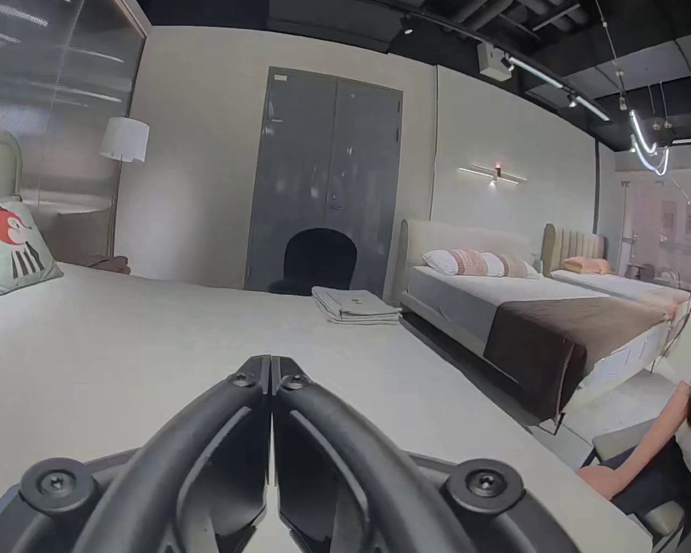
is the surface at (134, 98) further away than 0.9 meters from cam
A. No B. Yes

B. Yes

